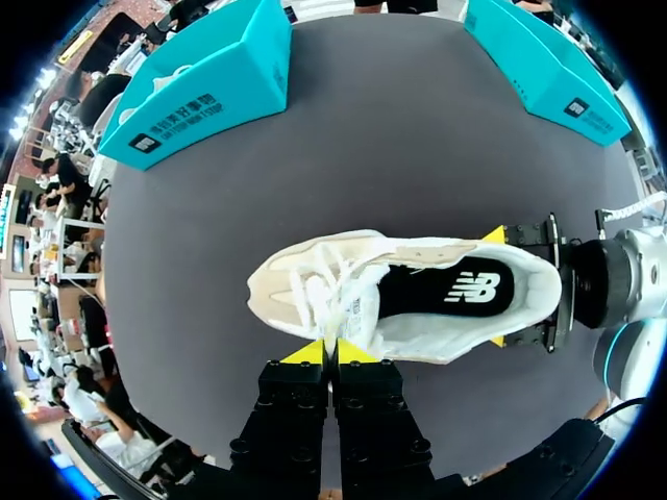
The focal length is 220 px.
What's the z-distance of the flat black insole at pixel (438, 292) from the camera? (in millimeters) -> ~188 millimeters
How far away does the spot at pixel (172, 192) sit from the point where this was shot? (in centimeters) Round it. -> ~30 centimeters
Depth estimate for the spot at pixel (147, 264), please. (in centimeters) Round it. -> ~31 centimeters
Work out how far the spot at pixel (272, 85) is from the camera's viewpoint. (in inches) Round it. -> ~9 inches
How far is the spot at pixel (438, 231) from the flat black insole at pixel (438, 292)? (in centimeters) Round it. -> ~8 centimeters
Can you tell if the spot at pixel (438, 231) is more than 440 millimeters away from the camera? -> no
